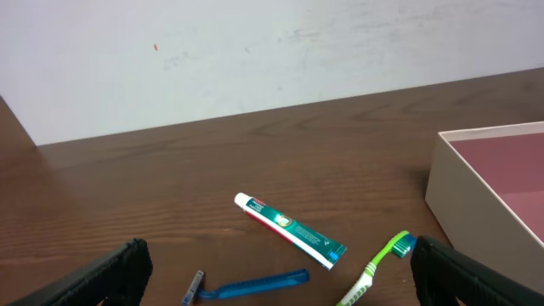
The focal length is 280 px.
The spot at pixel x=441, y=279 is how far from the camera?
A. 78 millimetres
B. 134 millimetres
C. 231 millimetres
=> A. 78 millimetres
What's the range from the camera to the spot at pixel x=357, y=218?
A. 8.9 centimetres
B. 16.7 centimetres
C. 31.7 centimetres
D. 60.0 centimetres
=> C. 31.7 centimetres
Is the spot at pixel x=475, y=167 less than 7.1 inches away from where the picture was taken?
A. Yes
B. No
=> B. No
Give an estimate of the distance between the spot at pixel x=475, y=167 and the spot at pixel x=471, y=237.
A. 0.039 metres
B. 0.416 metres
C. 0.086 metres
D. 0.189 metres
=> C. 0.086 metres
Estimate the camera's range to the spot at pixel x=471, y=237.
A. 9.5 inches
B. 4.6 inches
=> A. 9.5 inches
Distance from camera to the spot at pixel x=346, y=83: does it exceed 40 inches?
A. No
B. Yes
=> A. No
